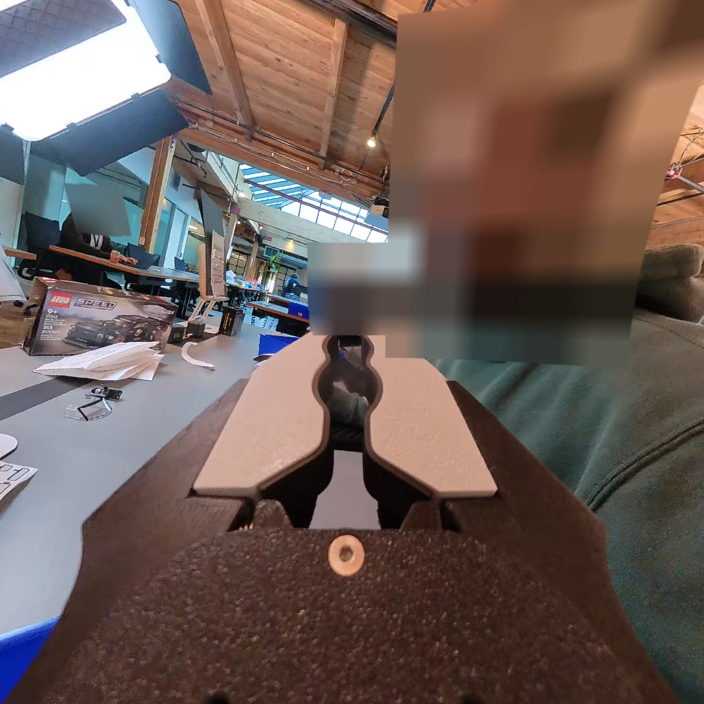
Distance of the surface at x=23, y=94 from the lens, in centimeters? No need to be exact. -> 43
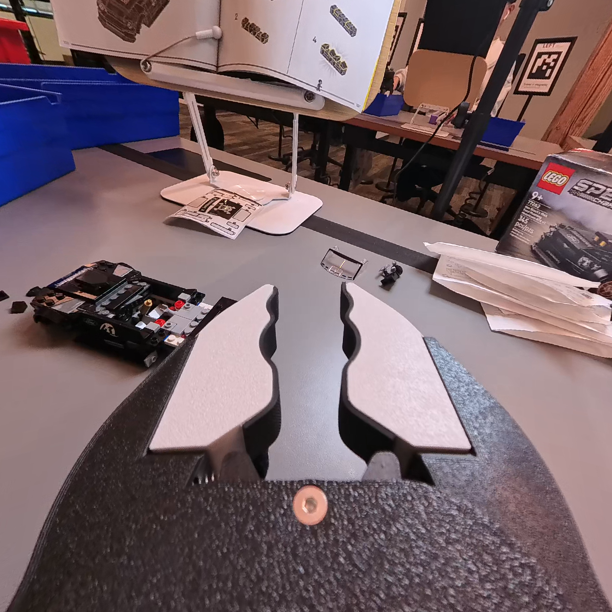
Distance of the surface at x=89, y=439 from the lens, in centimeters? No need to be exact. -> 18
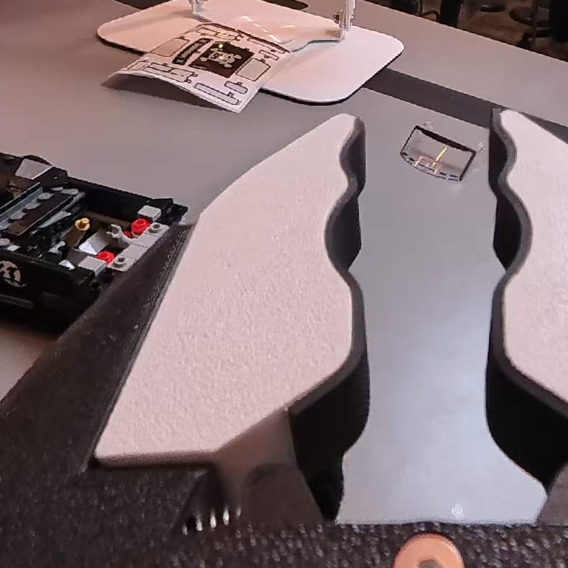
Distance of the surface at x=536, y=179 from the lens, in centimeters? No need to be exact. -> 9
